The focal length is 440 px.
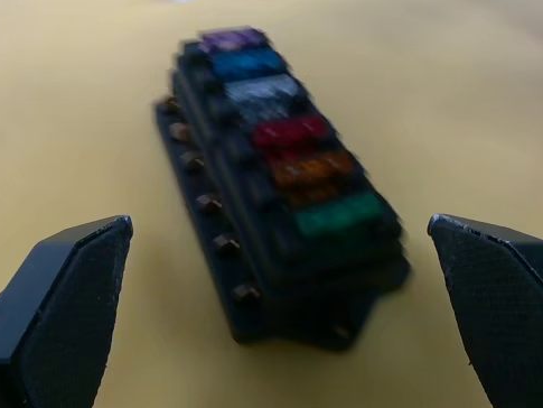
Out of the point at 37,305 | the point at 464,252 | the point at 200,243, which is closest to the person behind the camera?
the point at 37,305

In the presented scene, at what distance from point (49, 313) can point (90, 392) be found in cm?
2.1

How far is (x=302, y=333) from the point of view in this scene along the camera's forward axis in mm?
115

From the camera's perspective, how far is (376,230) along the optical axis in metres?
0.110

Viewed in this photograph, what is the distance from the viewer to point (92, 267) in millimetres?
77

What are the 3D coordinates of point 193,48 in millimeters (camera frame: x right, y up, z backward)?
(-26, 52, -147)

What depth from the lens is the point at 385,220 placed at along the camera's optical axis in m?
0.110

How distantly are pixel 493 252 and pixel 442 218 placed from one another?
0.021 meters

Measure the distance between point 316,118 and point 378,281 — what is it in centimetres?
4.9

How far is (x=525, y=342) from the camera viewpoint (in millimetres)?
74

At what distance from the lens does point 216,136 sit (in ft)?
0.421

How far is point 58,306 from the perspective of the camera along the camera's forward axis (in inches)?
2.52

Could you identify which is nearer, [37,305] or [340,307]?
[37,305]

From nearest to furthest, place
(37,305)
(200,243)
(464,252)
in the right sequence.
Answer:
(37,305)
(464,252)
(200,243)

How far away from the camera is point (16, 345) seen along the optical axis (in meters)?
0.055

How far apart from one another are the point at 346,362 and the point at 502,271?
51 millimetres

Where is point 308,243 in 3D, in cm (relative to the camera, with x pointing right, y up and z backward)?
(0.8, -0.9, -10.3)

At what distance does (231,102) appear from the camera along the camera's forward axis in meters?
0.132

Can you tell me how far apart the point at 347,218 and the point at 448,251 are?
0.023 meters

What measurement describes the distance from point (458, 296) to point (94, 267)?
0.241 feet

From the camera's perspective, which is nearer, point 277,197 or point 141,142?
point 277,197

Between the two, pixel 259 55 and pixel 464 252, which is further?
pixel 259 55

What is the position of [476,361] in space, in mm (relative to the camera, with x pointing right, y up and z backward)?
(40, -31, -89)
